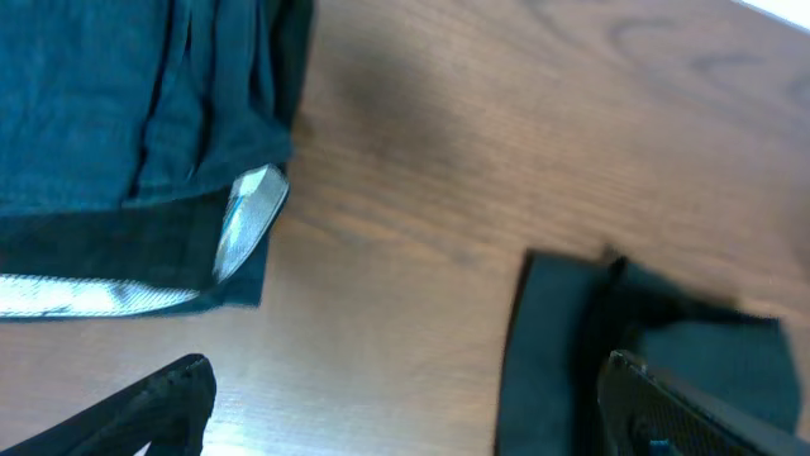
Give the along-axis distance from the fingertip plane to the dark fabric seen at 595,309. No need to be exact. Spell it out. One hundred ninety-seven millimetres
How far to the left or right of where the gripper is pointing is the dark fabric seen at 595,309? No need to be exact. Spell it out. Right by one hundred fifty millimetres
